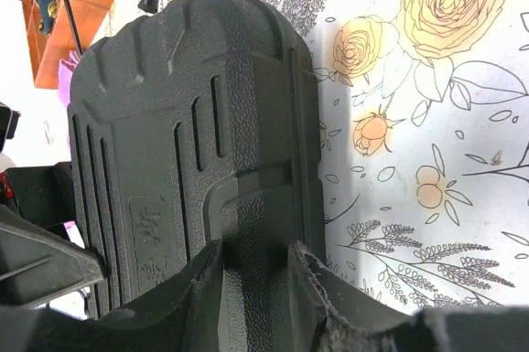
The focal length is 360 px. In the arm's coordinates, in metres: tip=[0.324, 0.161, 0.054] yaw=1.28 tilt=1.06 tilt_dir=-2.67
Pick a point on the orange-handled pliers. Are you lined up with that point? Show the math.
Orange-handled pliers: at (148, 4)
Going straight down, the gripper lands at: (312, 233)
Error right in the image ~ -0.206 m
Error up in the image ~ 0.158 m
Image right, in the arm's axes = (cos(yaw), sin(yaw)) = (cos(1.28), sin(1.28)) = (0.287, 0.958)
Image up, in the arm's axes = (-sin(yaw), cos(yaw)) = (-0.958, 0.287)
Move = error right * image right + error up * image up = -0.206 * (0.287, 0.958) + 0.158 * (-0.958, 0.287) = (-0.210, -0.152) m
Target = tip + move = (0.324, 0.161) + (-0.210, -0.152) = (0.114, 0.009) m
Distance to move = sqrt((-0.210)**2 + (-0.152)**2) = 0.259 m
Lined up (within 0.02 m)? 0.259 >= 0.02, so no
